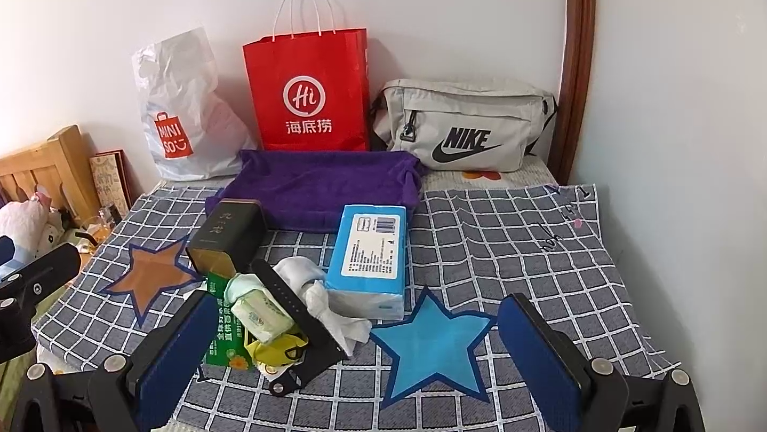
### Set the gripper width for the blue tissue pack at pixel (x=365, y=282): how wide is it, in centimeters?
About 9.0 centimeters.

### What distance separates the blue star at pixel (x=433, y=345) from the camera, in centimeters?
About 34.1 centimeters.

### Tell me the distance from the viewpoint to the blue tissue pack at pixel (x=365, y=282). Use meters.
About 0.361 meters.

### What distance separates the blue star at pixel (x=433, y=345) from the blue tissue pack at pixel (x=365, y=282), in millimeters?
About 107 millimeters.

